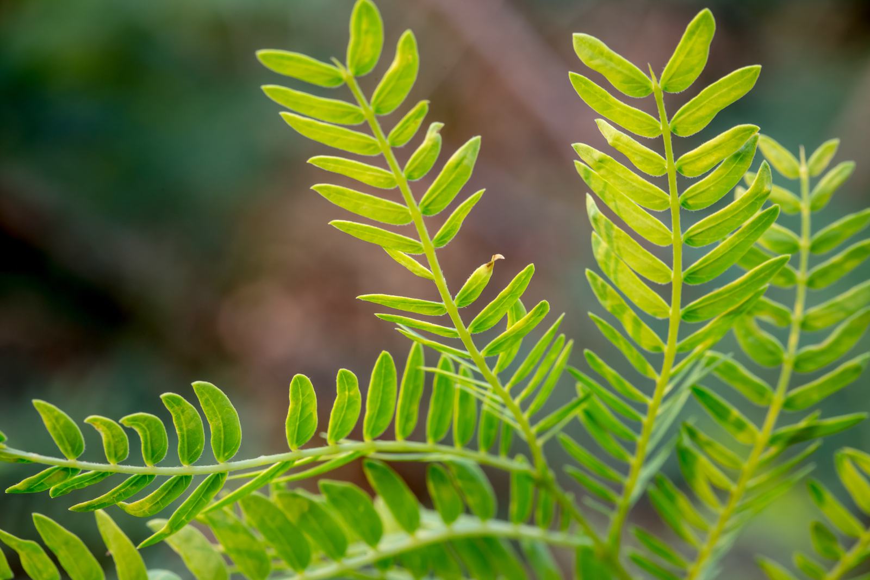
I need the length of the green leaflet located at x=732, y=292. [mm] No need to be exact. -> ~13 mm
What is the real-world size of the yellow-green leaflet located at x=315, y=105 at its longest? [mm] No need to be exact. -> ~11 mm
If I drew a straight line from the yellow-green leaflet located at x=315, y=105 to the green leaflet located at x=732, y=292, how long would it be? [mm] No need to be exact. -> ~50 mm
